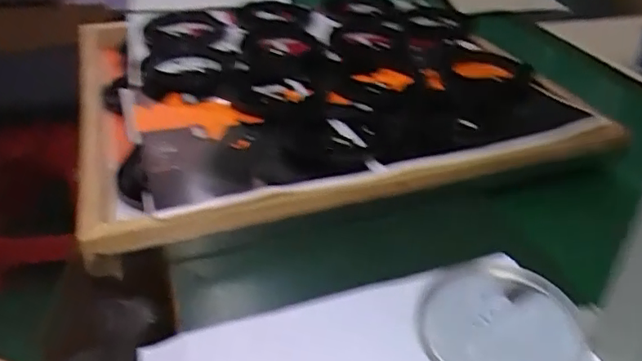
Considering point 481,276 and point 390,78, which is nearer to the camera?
point 481,276

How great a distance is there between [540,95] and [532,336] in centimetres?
36.7

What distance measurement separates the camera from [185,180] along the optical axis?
560 millimetres

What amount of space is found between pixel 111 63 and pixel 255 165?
391mm

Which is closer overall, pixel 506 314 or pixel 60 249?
pixel 506 314

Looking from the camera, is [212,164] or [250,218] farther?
[212,164]

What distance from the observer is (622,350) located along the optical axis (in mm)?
429

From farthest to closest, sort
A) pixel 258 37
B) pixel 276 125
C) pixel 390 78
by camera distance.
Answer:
pixel 258 37 → pixel 390 78 → pixel 276 125

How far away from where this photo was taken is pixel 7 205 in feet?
5.154

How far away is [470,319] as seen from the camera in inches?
18.03

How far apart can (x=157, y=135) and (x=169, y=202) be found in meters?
0.126

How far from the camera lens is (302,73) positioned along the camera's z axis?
76.0 centimetres

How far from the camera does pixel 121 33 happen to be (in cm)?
89.3

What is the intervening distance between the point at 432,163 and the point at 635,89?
436mm

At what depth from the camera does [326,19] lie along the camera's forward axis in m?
0.985

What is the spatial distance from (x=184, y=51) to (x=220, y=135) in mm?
223

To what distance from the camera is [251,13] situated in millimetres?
956

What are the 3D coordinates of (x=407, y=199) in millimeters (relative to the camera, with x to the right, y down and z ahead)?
(90, 20, 581)

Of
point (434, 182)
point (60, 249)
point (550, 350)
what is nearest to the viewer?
point (550, 350)

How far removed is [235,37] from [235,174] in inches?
14.46

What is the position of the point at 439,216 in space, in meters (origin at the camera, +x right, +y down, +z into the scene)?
(0.125, 0.037, 0.588)

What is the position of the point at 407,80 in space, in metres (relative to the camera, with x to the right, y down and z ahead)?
(0.118, -0.137, 0.768)

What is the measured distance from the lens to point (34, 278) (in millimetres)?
1528
